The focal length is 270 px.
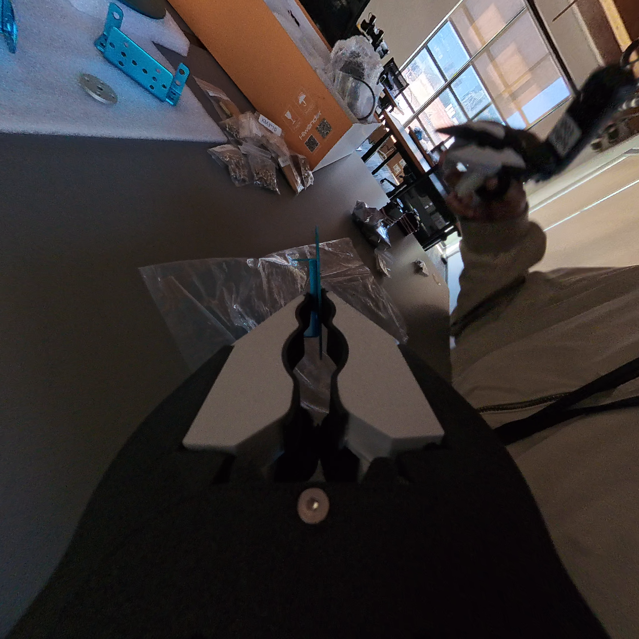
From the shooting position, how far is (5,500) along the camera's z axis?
90 mm

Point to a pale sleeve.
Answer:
(501, 259)

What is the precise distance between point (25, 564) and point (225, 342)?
0.110 m

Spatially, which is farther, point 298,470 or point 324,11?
point 324,11

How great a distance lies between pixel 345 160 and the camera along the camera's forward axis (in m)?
0.580

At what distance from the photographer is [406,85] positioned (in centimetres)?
391.4

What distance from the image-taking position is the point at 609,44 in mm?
3748

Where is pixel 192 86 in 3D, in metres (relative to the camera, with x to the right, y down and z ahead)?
(-0.133, -0.244, 0.281)

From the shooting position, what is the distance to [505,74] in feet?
14.790

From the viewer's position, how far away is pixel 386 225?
0.570 metres

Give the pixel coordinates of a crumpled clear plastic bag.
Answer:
[242,294]

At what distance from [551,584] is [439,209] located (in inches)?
96.85

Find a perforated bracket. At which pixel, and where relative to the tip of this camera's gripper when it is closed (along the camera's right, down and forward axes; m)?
[141, 65], offset (-0.137, -0.182, 0.055)

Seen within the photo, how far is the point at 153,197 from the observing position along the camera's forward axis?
0.609 ft

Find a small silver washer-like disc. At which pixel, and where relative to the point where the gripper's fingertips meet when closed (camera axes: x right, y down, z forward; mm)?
(98, 88), offset (-152, -144, 32)

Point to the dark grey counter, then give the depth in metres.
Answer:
(86, 224), 0.147 metres

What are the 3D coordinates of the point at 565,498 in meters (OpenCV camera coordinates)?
(0.212, 0.155, 0.232)

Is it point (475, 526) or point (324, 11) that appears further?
point (324, 11)

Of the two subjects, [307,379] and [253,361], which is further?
[307,379]

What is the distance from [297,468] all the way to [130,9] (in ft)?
1.291

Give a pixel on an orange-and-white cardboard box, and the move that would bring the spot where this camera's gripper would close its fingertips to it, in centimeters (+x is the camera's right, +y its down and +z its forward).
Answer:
(263, 62), offset (-7.0, -30.3, 17.8)

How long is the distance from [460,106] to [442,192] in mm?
4442

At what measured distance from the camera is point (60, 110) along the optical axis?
0.530ft
